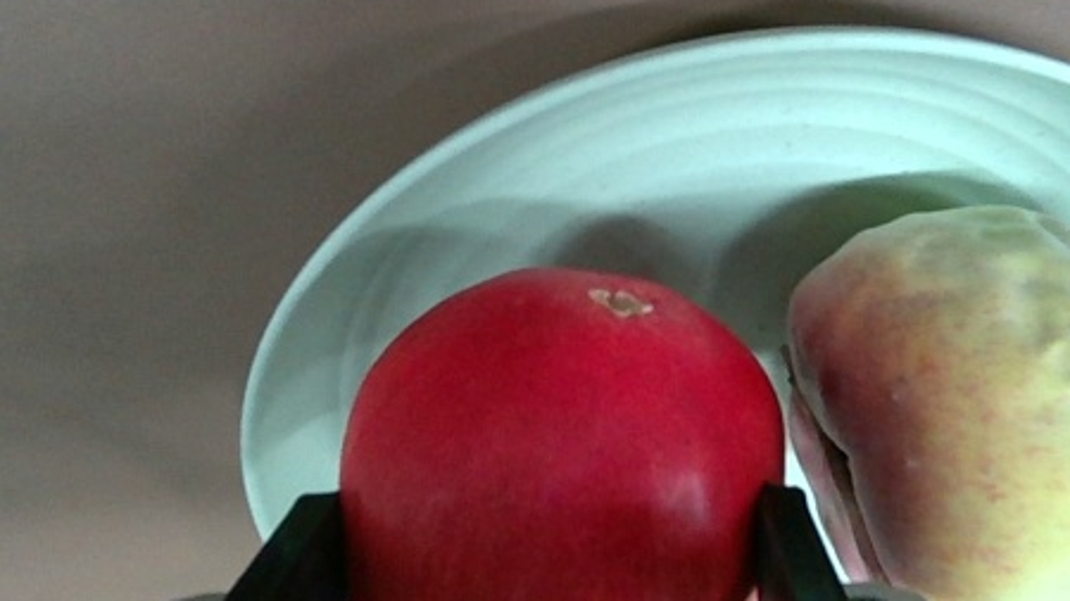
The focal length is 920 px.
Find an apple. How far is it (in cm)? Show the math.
Pixel: (567, 443)
Opposite edges: (340, 467), (753, 561)
Apparent size = √((753 − 340)² + (561 − 467)²) = 424 px
True size ≈ 6.2 cm
Distance = focal length × true size ÷ apparent size = 920 × 6.2 ÷ 424 = 13.5 cm
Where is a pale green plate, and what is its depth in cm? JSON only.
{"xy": [709, 169], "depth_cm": 16.9}
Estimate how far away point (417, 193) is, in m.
0.166
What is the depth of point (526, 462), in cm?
12.1
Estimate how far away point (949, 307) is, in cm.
13.8
